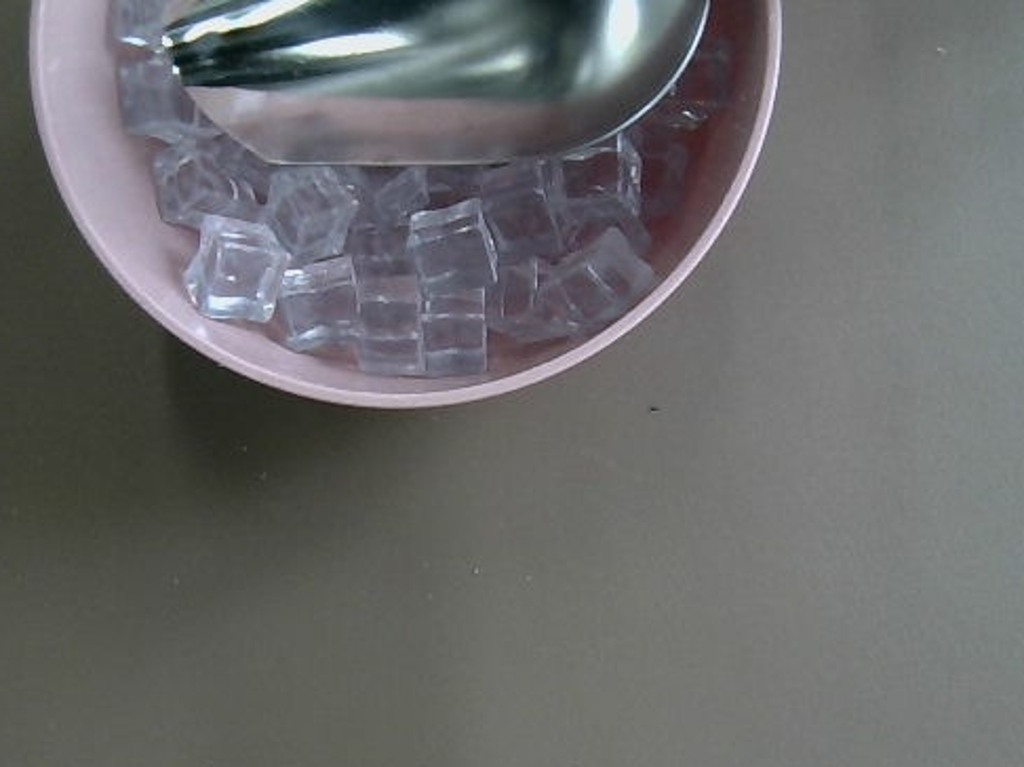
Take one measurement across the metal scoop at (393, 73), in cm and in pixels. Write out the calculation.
Real span ≈ 13.8 cm
Edge pixels: (178, 73), (679, 73)
Apparent span = 679 − 178 = 501 px
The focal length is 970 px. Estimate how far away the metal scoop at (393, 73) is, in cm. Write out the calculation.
Distance from the camera = focal length × real span / apparent span = 970 × 13.8 / 501 = 26.7 cm
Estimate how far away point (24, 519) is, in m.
0.353
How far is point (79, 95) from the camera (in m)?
0.269
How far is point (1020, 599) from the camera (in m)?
0.341
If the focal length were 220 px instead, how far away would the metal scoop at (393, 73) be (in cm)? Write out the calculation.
Distance from the camera = focal length × real span / apparent span = 220 × 13.8 / 501 = 6.1 cm
